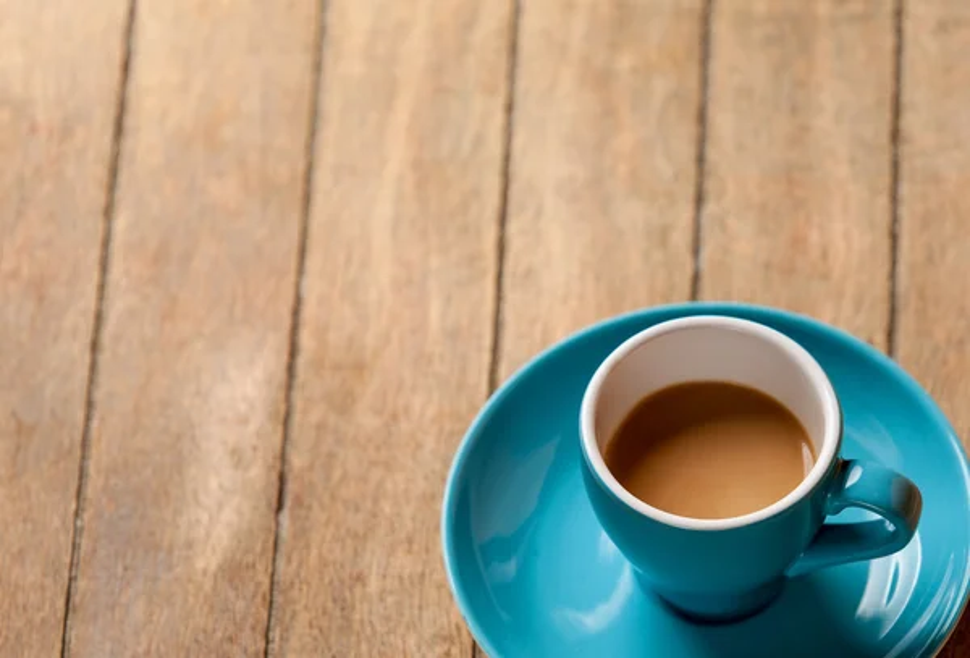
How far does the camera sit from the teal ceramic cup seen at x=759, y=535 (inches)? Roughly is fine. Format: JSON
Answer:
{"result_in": 26}
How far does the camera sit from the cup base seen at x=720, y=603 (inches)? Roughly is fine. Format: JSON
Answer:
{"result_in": 28}
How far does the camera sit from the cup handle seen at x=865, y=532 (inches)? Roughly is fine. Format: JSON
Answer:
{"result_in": 27}
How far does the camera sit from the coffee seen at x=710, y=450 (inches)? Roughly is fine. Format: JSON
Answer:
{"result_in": 28}
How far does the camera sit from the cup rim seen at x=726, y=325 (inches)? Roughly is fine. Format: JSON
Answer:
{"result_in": 27}
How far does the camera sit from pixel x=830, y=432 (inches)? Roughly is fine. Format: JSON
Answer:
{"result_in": 26}
